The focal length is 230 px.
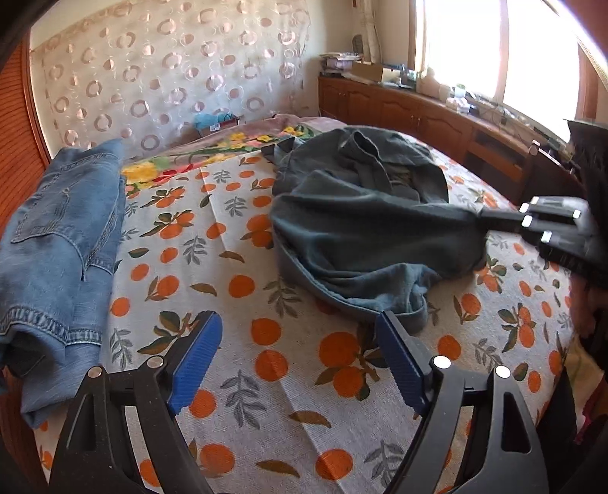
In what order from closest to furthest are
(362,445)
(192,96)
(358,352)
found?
1. (362,445)
2. (358,352)
3. (192,96)

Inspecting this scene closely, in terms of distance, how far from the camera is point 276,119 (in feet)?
4.049

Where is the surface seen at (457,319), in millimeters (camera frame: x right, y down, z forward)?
(124, 50, 148)

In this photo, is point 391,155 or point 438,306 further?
point 391,155

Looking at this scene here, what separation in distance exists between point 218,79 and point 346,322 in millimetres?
2039

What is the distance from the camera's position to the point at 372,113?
1.486 meters

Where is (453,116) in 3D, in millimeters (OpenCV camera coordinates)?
(887, -798, 954)

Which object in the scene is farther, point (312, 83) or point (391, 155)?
point (312, 83)

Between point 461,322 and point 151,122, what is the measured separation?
2088 millimetres

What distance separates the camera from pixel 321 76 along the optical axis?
170.4 cm

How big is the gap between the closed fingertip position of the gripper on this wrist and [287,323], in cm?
2.8

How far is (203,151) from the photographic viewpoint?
0.977 metres

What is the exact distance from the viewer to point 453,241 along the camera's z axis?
0.160 metres

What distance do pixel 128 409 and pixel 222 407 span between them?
0.243 feet

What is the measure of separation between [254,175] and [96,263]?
8.46 inches

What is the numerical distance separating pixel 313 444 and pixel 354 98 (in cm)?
204.1

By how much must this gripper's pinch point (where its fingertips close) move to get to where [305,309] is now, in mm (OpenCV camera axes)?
(5, 3, 32)

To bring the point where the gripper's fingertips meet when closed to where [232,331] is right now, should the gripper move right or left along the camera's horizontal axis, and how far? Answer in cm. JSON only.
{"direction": "left", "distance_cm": 4.5}

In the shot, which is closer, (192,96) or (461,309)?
(461,309)

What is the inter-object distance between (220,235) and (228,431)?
0.167 m

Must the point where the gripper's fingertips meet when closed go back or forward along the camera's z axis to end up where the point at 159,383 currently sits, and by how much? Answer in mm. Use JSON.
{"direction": "back", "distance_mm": 72}

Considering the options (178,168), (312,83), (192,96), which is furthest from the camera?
(312,83)

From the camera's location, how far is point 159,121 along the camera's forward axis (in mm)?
1398

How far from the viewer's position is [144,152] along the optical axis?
1.487m

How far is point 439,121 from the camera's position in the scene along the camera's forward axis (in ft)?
3.479

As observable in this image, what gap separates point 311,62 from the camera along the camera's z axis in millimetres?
1589

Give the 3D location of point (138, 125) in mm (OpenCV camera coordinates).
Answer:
(-1257, -1029, 1318)
